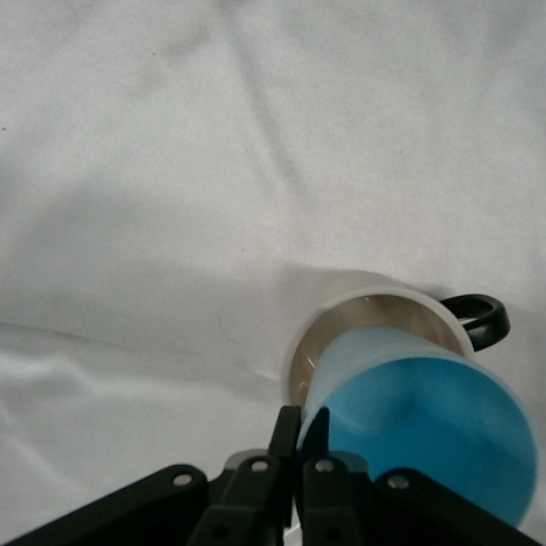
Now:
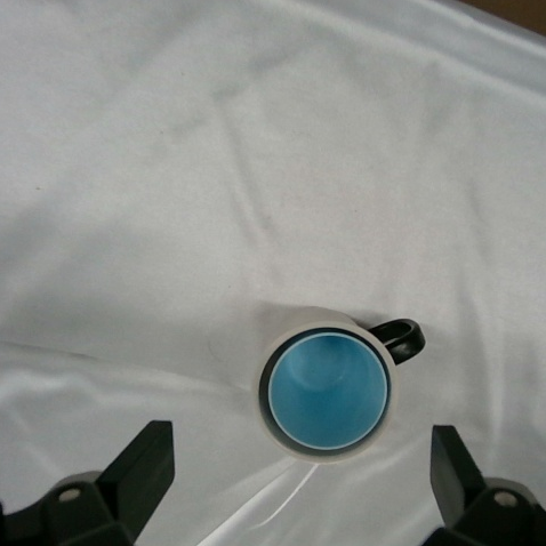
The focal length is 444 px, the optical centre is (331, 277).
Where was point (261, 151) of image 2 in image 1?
[279, 76]
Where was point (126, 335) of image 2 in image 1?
[119, 310]
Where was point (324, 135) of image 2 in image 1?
[361, 53]
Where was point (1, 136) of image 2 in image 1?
out of view
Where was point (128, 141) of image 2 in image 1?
[112, 66]
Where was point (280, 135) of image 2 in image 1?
[304, 54]
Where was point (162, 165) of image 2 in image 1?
[156, 96]
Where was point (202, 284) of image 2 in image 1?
[210, 248]
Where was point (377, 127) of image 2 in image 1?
[429, 41]
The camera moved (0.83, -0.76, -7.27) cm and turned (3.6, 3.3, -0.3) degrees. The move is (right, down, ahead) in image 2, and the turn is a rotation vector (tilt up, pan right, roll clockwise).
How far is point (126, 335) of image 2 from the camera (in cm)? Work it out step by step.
In image 1: (119, 310)
Lens distortion: small
Without the rotation = (119, 310) rotated by (-3.6, -3.3, 0.3) degrees = (85, 338)
Disparity in x = 85 − 126 = -41 px
Pixels from centre = 85 − 331 = -246 px
Depth = (focal length × move right − pixels from centre × move ahead) ÷ disparity = (444 × 0.83 − (-246) × (-7.27)) ÷ (-41) = (368.52 − 1788.42) ÷ (-41) = -1419.9 ÷ (-41) = 34.6 cm
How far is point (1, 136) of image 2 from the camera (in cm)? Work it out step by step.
In image 1: out of view, so can't triangulate
Depth ≈ 32.9 cm
